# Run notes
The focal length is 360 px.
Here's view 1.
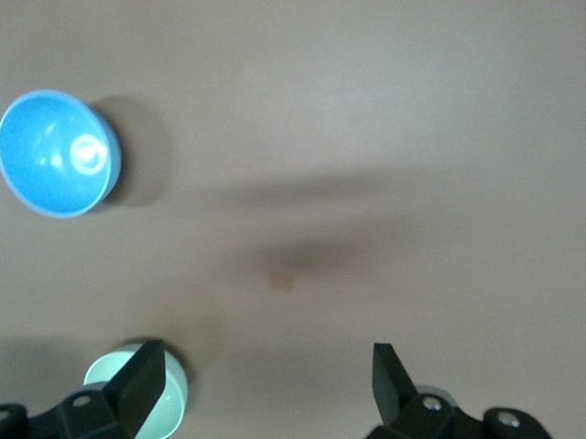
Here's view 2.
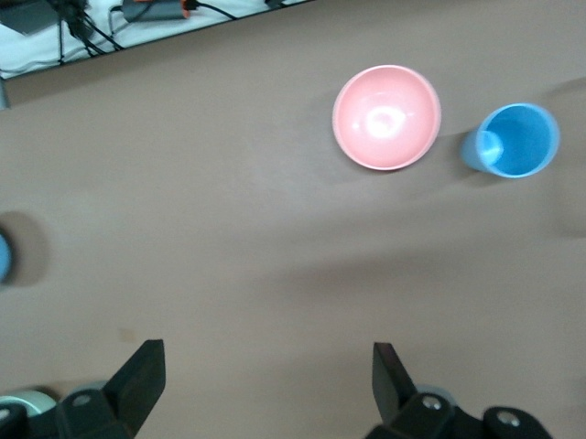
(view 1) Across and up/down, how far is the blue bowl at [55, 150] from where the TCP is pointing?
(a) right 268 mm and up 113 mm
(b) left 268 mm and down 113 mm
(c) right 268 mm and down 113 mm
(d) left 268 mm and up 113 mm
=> d
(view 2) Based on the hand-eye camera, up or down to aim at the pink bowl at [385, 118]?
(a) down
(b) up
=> b
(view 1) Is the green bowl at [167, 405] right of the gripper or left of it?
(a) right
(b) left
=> b
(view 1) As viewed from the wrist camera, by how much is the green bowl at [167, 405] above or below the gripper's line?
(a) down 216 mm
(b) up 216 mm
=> a
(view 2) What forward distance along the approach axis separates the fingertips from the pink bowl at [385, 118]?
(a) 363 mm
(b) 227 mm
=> a
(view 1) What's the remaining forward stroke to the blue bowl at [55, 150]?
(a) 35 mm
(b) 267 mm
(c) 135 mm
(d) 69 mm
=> b
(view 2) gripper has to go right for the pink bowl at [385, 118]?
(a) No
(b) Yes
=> b
